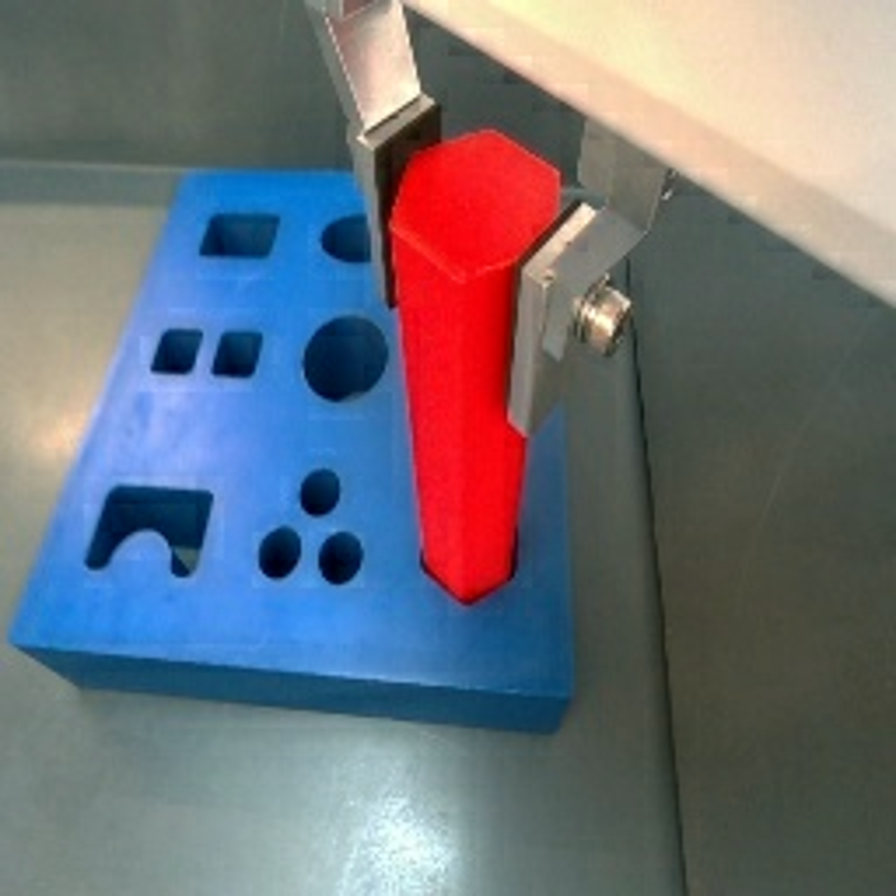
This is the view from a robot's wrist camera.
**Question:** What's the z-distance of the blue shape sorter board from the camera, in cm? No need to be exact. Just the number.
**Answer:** 24

